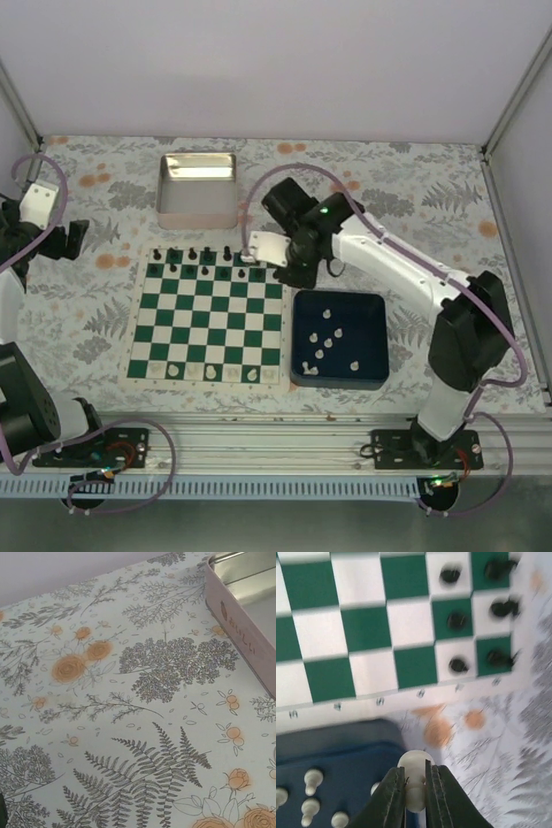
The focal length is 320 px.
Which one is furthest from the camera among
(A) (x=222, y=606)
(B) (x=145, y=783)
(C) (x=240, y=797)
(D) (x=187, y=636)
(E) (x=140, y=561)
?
(E) (x=140, y=561)

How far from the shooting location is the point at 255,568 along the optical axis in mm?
391

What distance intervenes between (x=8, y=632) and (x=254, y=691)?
31.6 cm

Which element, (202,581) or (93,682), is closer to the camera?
(93,682)

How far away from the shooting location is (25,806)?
0.29 metres

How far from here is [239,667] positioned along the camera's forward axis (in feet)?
1.10

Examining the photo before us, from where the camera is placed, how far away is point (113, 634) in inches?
15.49

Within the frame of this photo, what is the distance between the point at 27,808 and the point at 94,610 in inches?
9.95

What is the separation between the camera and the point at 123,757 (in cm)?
30.3

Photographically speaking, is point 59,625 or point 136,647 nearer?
point 136,647

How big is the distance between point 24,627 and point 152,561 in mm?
201

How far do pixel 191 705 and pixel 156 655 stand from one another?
2.98 inches

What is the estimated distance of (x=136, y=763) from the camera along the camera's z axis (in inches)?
11.69

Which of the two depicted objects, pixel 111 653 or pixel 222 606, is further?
pixel 111 653

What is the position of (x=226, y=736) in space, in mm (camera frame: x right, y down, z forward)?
(83, 43, 296)

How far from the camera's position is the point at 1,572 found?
0.44 metres

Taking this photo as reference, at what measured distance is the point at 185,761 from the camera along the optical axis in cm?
29.0

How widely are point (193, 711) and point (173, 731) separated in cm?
2.9

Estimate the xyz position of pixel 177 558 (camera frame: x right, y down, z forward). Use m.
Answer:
(0.056, -0.187, 0.456)

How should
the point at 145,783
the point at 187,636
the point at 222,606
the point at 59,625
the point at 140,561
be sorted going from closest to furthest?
1. the point at 145,783
2. the point at 222,606
3. the point at 187,636
4. the point at 59,625
5. the point at 140,561

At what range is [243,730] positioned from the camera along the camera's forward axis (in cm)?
29.6

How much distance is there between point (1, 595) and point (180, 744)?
0.34m

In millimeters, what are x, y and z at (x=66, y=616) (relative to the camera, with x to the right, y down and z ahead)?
(-93, -97, 426)
